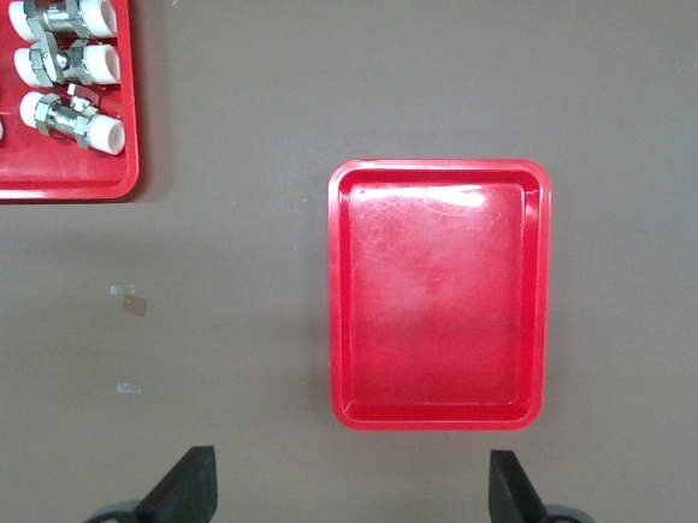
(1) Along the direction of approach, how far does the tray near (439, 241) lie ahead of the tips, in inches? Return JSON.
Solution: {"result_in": 16.9}
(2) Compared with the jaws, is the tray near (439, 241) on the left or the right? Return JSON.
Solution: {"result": "right"}
